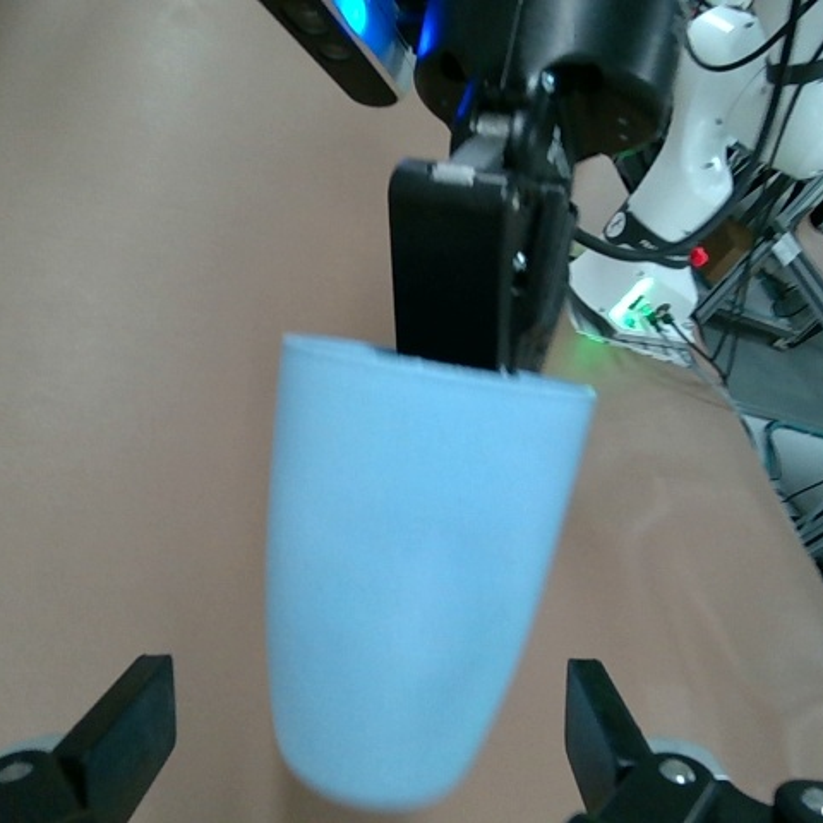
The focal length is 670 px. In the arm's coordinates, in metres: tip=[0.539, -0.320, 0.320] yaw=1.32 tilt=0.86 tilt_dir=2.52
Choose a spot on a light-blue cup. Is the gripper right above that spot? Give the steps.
Light-blue cup: pixel (422, 472)
Spot straight below the gripper: (277, 764)
Error right in the image ≈ 0.009 m
Error up in the image ≈ 0.053 m
Image right, in the arm's axes = (cos(yaw), sin(yaw)) = (cos(1.32), sin(1.32)) = (0.248, 0.969)
Image up, in the arm's axes = (-sin(yaw), cos(yaw)) = (-0.969, 0.248)
Move = error right * image right + error up * image up = 0.009 * (0.248, 0.969) + 0.053 * (-0.969, 0.248) = (-0.049, 0.022) m
New position = tip + move = (0.539, -0.320) + (-0.049, 0.022) = (0.490, -0.298) m
Length of the move = sqrt((-0.049)^2 + 0.022^2) = 0.054 m
Lined up (within 0.02 m)? 0.054 >= 0.02, so no
